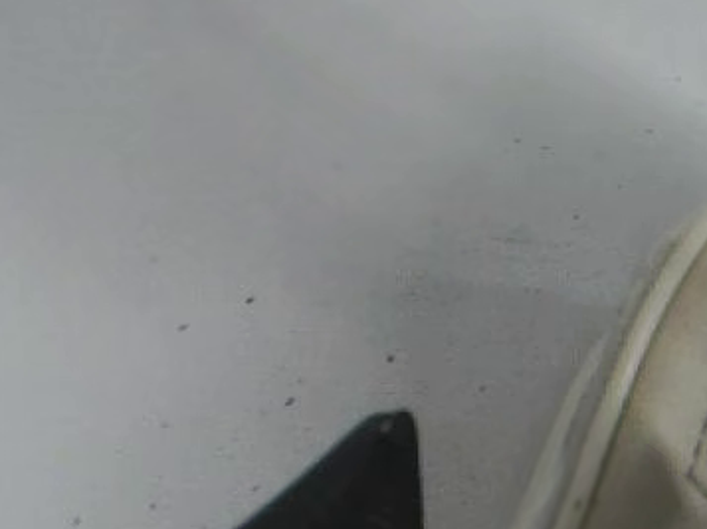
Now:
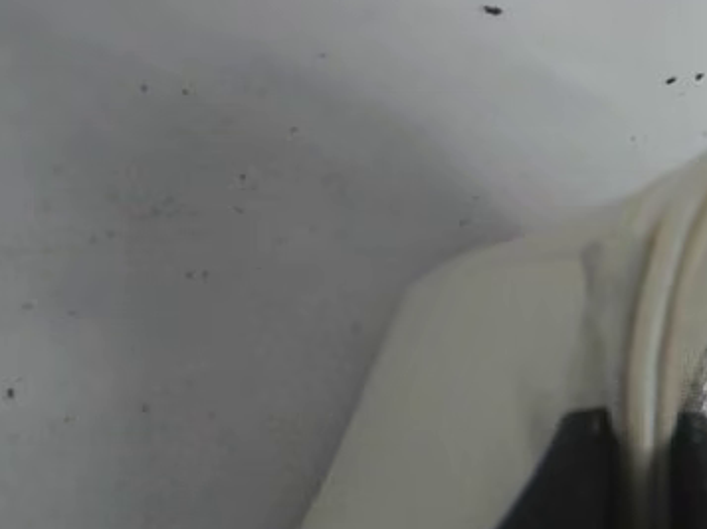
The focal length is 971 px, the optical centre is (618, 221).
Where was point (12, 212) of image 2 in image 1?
[416, 213]
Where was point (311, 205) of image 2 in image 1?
[628, 237]
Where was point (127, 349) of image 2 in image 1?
[479, 329]
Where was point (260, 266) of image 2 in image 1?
[583, 280]
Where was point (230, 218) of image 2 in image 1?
[566, 239]
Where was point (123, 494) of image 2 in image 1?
[460, 441]
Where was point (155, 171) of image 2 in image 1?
[518, 195]
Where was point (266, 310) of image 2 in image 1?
[583, 315]
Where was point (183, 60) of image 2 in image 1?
[549, 113]
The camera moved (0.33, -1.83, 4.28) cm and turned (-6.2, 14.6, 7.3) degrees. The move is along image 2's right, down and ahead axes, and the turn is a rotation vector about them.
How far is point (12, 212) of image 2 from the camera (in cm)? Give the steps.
Match in image 1: (416, 213)
Lens distortion: too large to triangulate
Depth: about 22.0 cm
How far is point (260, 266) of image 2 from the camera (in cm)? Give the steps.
Match in image 1: (583, 280)
Lens distortion: small
Without the rotation = (583, 280) rotated by (6.2, -14.6, -7.3) degrees = (329, 195)
Disparity in y = 195 - 266 = -71 px
Pixels from centre = 195 - 221 = -26 px
Depth = (focal length * move down - pixels from centre * move ahead) / disparity = (971 * (-1.83) - (-26) * 4.28) / (-71) = (-1776.93 - (-111.28)) / (-71) = -1665.65 / (-71) = 23.5 cm
